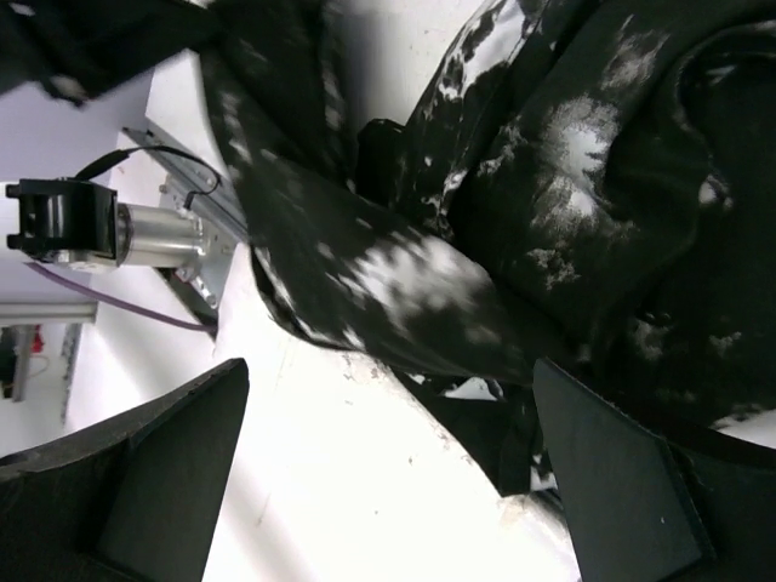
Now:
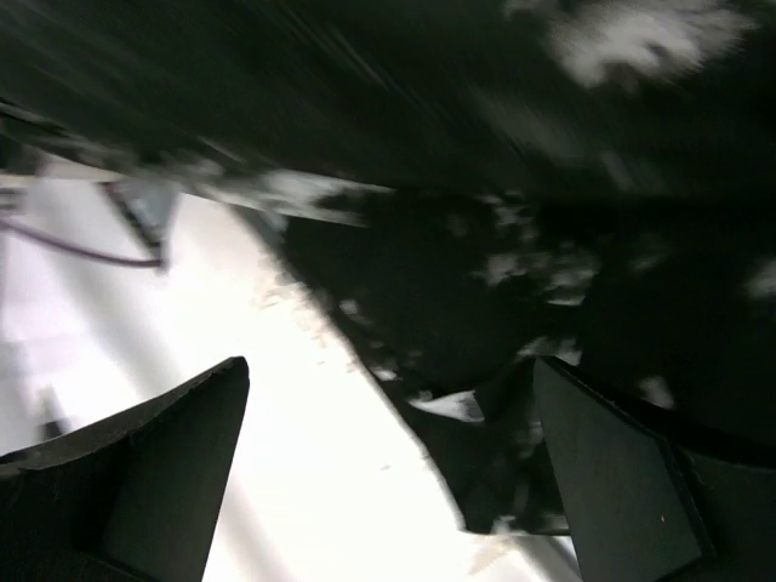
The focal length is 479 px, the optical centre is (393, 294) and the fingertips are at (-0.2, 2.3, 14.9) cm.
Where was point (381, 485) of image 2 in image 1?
[409, 469]
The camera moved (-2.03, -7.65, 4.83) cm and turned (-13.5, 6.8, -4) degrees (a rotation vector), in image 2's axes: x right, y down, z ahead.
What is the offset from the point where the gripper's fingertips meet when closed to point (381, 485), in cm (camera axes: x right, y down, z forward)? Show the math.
In image 1: (409, 469)
Lens distortion: small
Corrected for the turn = (409, 469) rotated by (13.5, -6.8, 4) degrees = (345, 348)
Shift in y = 348 - 485 = -137 px
Pixels from centre = 348 - 294 = 54 px
Depth = (focal length * move down - pixels from centre * move ahead) / shift = (479 * (-7.65) - 54 * 4.83) / (-137) = (-3664.35 - 260.82) / (-137) = -3925.17 / (-137) = 28.7 cm
Right of the camera = (x - centre x) * depth / focal length = (381 - 393) * 28.7 / 479 = -0.7 cm
Down from the camera = (y - centre y) * depth / focal length = (485 - 294) * 28.7 / 479 = 11.4 cm
Offset = (right, down, depth) - fingertips = (-0.7, 11.4, 28.7) - (-0.2, 2.3, 14.9) = (-0.5, 9.1, 13.8) cm
If I closed now, would that point be between the fingertips? no
